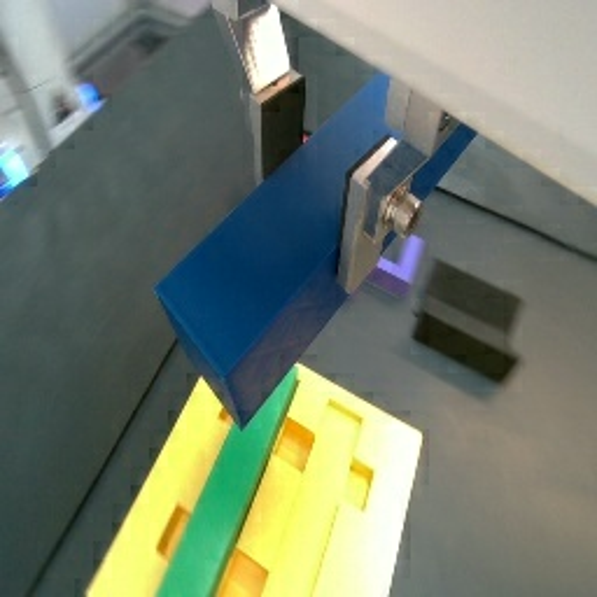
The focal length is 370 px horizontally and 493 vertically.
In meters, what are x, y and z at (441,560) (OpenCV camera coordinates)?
(0.153, 0.198, 0.368)

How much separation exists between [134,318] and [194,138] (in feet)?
0.68

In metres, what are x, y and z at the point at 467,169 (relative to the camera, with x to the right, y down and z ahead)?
(0.287, -0.161, 0.590)

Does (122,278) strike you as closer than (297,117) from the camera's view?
No

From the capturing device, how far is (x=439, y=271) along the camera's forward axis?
0.50 metres

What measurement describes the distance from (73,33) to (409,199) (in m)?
0.96

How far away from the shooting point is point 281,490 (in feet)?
1.13

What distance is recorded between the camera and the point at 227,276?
0.447 feet

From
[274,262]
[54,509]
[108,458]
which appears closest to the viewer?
[274,262]

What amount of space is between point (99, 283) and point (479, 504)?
1.496 ft

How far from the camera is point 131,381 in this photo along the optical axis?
0.42m

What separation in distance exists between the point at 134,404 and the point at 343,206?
0.37 m

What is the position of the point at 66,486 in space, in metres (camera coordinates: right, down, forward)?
(-0.230, 0.142, 0.370)

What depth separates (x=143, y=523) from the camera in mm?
327

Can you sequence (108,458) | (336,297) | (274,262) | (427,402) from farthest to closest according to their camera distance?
1. (427,402)
2. (108,458)
3. (336,297)
4. (274,262)

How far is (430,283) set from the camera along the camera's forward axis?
50.6 cm

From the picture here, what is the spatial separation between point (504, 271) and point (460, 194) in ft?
0.40

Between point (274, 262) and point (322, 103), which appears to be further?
point (322, 103)

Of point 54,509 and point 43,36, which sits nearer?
point 54,509

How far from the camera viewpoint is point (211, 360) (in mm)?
125

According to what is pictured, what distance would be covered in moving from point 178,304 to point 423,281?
462 mm

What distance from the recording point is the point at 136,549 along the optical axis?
318mm

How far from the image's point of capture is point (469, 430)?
43.0cm
